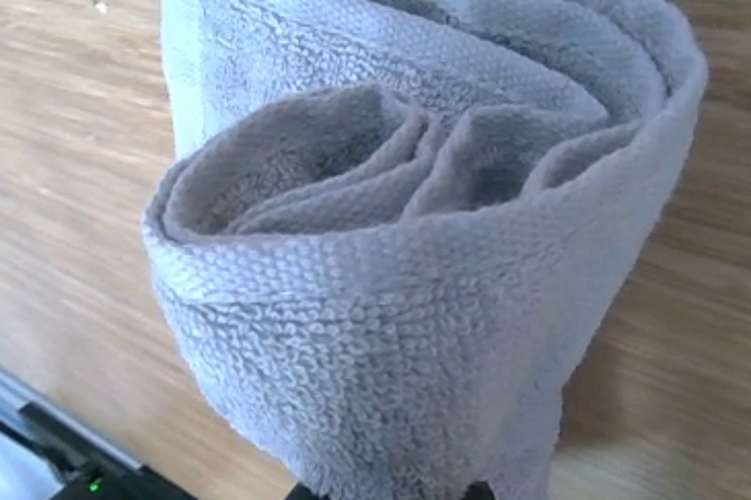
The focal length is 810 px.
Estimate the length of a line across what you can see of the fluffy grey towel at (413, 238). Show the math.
Actual size ≈ 6.9 cm
Edges: (145, 221), (637, 253)
Size in the image = √((637 − 145)² + (253 − 221)²) = 493 px
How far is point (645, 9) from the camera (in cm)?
11.8
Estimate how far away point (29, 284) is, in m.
0.389
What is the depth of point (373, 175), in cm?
11.7
